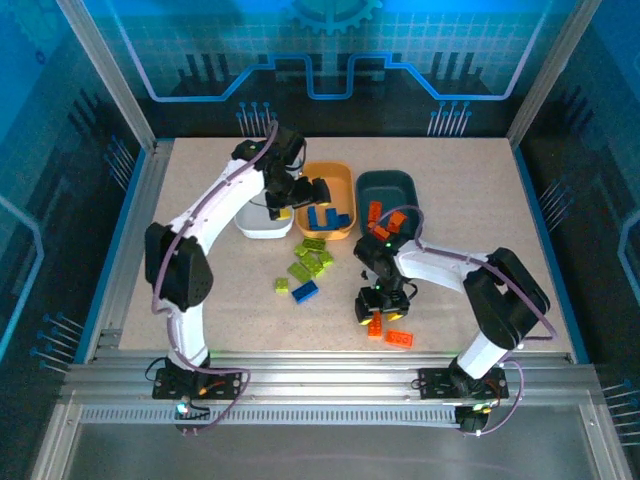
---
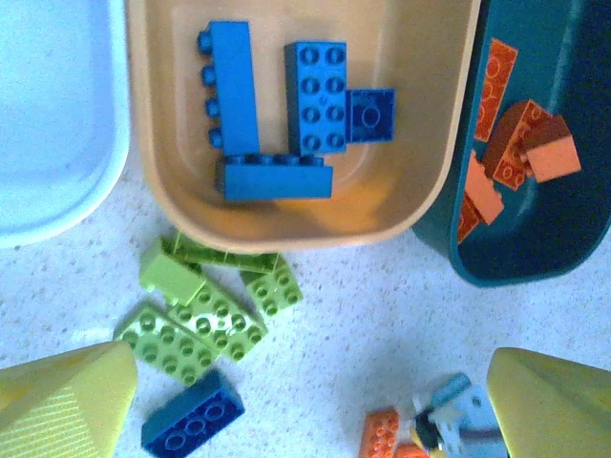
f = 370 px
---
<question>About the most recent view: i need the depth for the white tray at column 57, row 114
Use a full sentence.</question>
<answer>Judging by eye, the white tray at column 57, row 114 is 7.4 inches from the camera.</answer>
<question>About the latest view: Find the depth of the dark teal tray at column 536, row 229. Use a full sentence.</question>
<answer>The estimated depth of the dark teal tray at column 536, row 229 from the camera is 12.9 inches.</answer>
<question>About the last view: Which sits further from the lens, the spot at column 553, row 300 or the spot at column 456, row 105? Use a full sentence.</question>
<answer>Depth comparison of the spot at column 456, row 105 and the spot at column 553, row 300: the farther is the spot at column 553, row 300.</answer>
